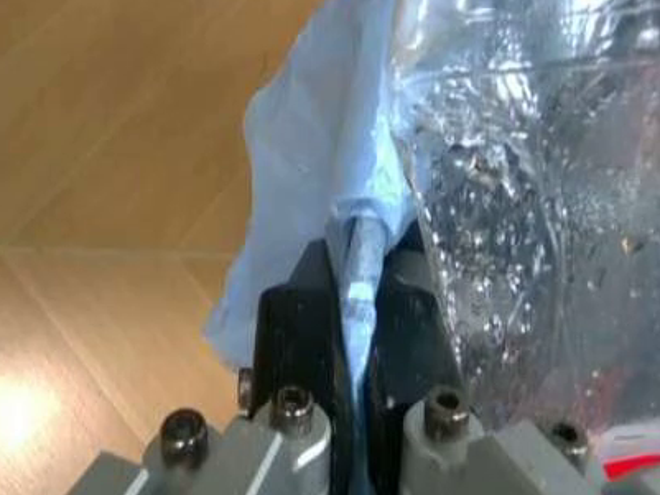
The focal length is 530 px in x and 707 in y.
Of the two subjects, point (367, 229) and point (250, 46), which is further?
point (250, 46)

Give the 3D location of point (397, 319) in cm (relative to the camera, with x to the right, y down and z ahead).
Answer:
(1.2, 1.0, 9.4)

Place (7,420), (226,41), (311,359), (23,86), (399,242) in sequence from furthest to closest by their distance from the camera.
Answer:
(226,41) → (23,86) → (7,420) → (399,242) → (311,359)

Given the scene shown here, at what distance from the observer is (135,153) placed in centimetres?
64.5

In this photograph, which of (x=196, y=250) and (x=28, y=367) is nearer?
(x=28, y=367)

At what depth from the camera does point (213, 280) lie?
2.082 feet

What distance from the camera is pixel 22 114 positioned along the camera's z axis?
61.6 centimetres

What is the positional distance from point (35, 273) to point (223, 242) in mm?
216

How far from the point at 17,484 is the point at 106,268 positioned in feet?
0.645

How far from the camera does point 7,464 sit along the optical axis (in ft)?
1.737

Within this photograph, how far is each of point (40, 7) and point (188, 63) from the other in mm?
191

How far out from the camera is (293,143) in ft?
0.430

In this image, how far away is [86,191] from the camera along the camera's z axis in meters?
0.617

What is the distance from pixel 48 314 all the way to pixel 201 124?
0.255 meters

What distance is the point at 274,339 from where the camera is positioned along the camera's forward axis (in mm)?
90

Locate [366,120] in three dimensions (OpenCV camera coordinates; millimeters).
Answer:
(7, -18, 105)

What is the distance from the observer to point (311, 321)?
0.092m

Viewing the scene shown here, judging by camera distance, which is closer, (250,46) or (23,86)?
(23,86)

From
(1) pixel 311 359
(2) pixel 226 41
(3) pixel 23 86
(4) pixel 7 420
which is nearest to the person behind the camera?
(1) pixel 311 359

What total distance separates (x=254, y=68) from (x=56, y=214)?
290 mm

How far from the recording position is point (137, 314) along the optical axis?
60.1 centimetres

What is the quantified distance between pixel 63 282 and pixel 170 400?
160mm

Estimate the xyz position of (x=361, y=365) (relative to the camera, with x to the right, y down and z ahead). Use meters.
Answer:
(0.005, 0.015, 0.090)
